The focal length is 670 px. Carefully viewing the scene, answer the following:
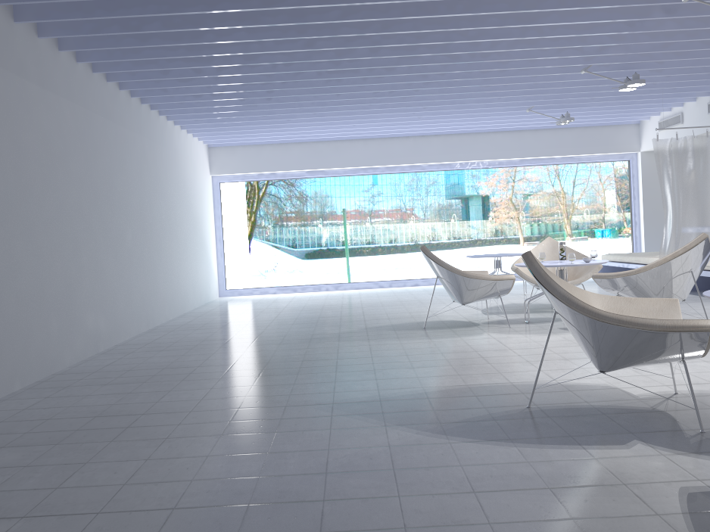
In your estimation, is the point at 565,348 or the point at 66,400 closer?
the point at 66,400

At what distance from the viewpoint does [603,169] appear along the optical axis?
41.6ft

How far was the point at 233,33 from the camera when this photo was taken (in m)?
5.23

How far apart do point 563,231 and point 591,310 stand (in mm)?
10413

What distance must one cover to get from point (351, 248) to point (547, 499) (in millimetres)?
10632

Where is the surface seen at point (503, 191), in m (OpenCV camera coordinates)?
(2.81, -1.40, 12.69)

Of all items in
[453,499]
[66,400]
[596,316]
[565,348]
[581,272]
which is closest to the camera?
[453,499]

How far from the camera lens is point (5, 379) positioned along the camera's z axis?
4.19 m

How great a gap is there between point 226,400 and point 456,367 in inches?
58.6

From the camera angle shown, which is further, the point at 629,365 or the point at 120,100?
the point at 120,100

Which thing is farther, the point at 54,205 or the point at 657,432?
the point at 54,205

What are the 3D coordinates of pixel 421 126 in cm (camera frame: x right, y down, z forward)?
(100, -212, 1014)

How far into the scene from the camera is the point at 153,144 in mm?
7707

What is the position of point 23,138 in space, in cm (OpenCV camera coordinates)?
(-227, -87, 458)

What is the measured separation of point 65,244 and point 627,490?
4409 millimetres

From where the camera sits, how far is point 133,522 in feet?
7.03

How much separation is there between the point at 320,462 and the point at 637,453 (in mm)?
1200

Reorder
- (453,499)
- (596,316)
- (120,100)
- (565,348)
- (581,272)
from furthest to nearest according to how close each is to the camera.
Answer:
(581,272), (120,100), (565,348), (596,316), (453,499)

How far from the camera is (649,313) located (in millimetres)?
3400

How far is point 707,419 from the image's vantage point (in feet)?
9.57

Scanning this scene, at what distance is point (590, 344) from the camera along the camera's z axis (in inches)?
115

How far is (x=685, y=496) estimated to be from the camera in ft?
6.98

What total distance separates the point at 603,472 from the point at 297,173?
9.12 metres
